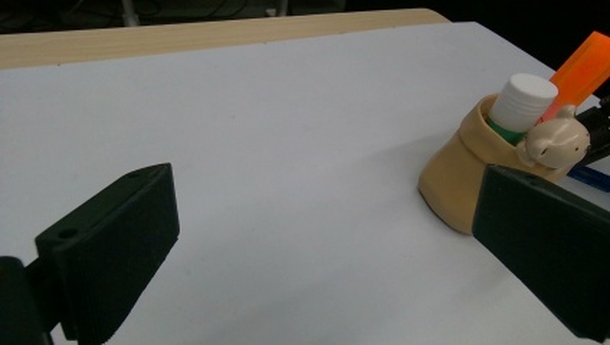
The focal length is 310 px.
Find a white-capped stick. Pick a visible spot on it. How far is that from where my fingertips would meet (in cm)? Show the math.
Where the fingertips would meet: pixel (333, 190), depth ~ 11.2 cm
White-capped stick: pixel (524, 101), depth ~ 17.3 cm
Ahead = object depth - fingertip depth = 17.3 - 11.2 = 6.1 cm
Right of the fingertips ~ 11.3 cm
Down from the fingertips ~ -4.6 cm
Total distance = sqrt(ahead**2 + right**2 + down**2) = sqrt(6.1**2 + 11.3**2 + (-4.6)**2) = 13.6 cm
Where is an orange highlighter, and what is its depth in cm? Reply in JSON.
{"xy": [581, 68], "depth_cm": 18.9}
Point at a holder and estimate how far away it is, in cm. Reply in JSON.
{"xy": [461, 178], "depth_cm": 20.9}
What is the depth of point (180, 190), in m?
0.211
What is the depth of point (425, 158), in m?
0.277
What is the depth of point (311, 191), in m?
0.231
